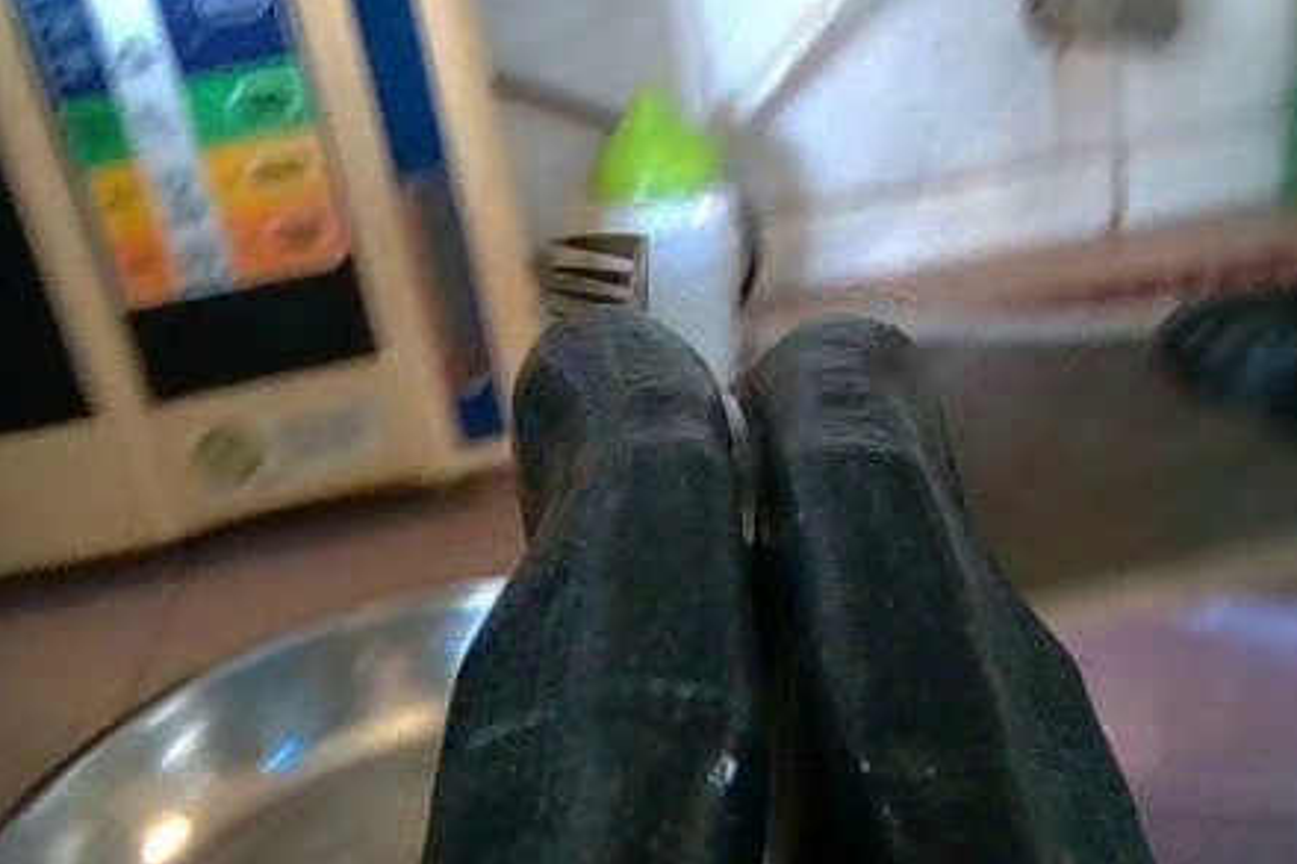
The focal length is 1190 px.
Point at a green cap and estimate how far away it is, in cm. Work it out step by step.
Pixel: (655, 157)
Edges: (608, 145), (723, 145)
Apparent span = 723 - 608 = 115 px
Physical span: about 4.3 cm
Distance from the camera = focal length * physical span / apparent span = 1190 * 4.3 / 115 = 44.5 cm
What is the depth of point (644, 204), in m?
0.413
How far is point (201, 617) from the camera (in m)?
0.350
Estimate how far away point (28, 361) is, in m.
0.337
